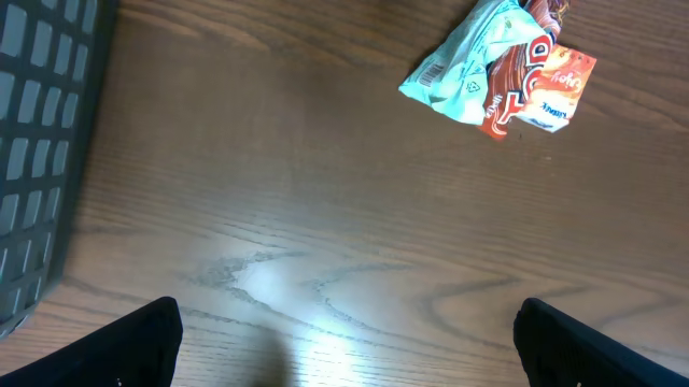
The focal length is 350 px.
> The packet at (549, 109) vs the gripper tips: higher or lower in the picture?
higher
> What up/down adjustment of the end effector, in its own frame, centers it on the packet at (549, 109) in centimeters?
up 0.3
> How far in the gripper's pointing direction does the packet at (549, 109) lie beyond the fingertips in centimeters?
24.6
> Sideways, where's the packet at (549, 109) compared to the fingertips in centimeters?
right 18.3
